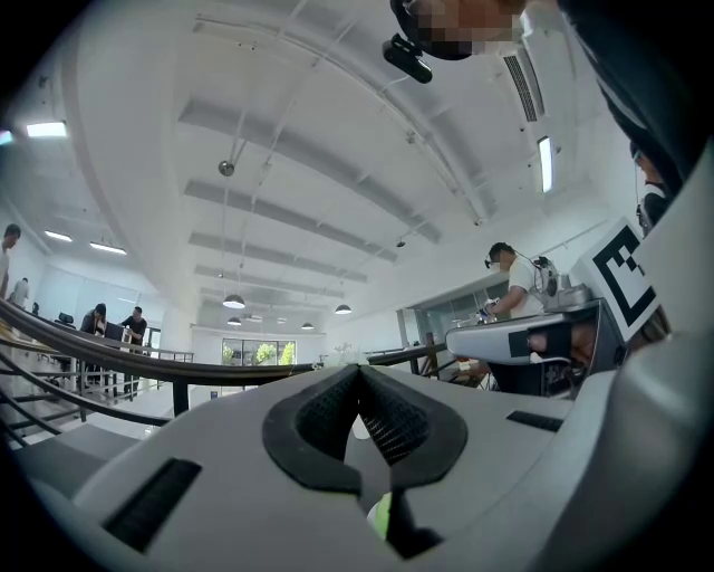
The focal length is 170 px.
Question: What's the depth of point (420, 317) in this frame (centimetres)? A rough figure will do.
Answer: 544

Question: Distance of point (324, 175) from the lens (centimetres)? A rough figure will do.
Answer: 229

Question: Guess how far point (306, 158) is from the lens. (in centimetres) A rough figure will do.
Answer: 207

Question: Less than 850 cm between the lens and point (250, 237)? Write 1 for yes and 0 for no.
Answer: 1

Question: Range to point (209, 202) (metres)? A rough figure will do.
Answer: 2.42

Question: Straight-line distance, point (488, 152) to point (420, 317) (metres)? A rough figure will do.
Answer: 4.82

